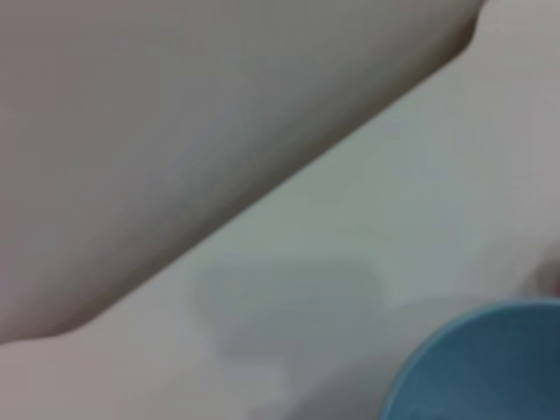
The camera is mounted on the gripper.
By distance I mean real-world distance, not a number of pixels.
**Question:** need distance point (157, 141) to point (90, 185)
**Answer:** approximately 4.1 centimeters

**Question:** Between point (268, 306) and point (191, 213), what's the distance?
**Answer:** approximately 8.4 centimeters

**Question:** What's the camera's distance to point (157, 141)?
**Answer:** approximately 28.1 centimeters

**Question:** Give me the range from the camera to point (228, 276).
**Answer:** approximately 31.1 centimeters

